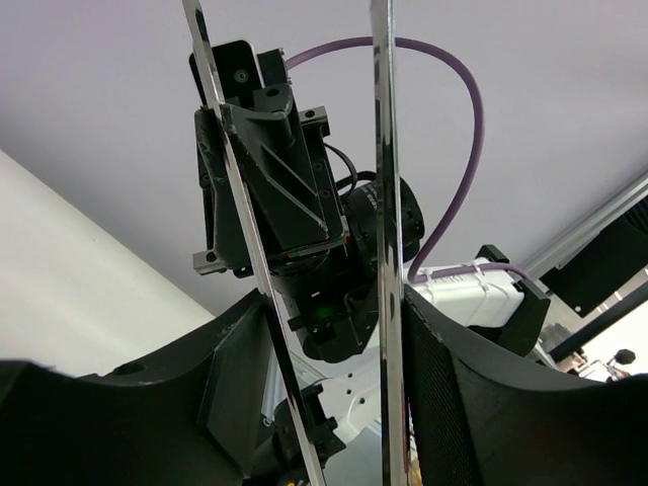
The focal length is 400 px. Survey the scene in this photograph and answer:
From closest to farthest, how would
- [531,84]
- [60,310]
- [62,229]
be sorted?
[60,310] < [62,229] < [531,84]

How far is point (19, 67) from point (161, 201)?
0.28 metres

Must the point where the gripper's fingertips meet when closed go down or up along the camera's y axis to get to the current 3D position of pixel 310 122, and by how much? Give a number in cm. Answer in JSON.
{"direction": "up", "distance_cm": 9.1}

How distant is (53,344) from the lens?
0.43 metres

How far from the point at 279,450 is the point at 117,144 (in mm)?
530

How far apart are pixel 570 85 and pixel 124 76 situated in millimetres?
730

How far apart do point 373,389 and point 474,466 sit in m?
0.42

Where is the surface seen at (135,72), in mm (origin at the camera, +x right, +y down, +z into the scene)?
(-299, -264, 604)

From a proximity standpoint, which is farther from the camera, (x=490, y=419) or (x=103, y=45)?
(x=103, y=45)

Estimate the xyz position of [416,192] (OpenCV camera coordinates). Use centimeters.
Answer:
(15.9, -9.3, 72.1)

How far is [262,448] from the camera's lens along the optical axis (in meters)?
0.50

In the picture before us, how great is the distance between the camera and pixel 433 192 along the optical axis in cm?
72.5

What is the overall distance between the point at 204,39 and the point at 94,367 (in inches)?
17.89

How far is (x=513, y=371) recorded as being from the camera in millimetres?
71

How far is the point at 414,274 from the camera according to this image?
37.7 cm

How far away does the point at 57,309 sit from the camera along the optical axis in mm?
471

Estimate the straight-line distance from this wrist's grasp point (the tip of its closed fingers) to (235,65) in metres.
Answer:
0.17

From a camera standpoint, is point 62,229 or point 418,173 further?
point 418,173

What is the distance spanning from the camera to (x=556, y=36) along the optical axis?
630mm

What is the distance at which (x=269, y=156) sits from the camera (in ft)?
0.53

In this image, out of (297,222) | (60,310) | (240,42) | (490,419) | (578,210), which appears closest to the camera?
(490,419)

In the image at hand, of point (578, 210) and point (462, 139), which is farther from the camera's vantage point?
point (578, 210)

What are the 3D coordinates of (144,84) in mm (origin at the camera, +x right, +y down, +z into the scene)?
(-289, -248, 612)

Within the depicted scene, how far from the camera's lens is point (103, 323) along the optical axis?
1.675 ft

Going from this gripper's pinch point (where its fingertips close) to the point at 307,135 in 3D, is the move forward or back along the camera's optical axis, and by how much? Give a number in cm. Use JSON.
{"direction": "forward", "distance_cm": 8.8}

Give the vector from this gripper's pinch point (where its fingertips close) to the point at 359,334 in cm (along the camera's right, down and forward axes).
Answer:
(2.4, 5.4, 17.0)

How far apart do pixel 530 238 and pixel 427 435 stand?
78.3 cm
